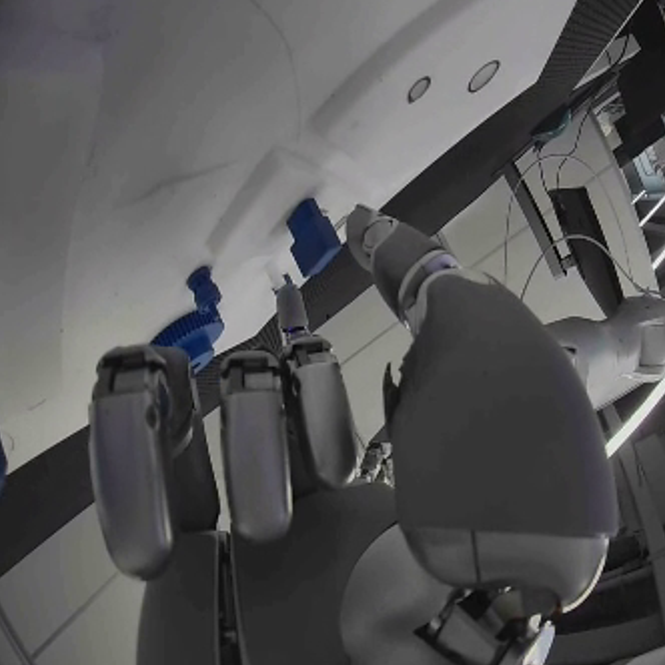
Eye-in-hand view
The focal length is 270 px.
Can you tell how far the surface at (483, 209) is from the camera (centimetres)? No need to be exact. Around 114 cm.
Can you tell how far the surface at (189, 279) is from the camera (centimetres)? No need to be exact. Around 13 cm.
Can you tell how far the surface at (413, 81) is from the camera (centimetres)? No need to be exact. Around 9 cm.
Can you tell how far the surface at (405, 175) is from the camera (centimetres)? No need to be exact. Around 20 cm.
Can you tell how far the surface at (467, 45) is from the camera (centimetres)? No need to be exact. Around 8 cm.
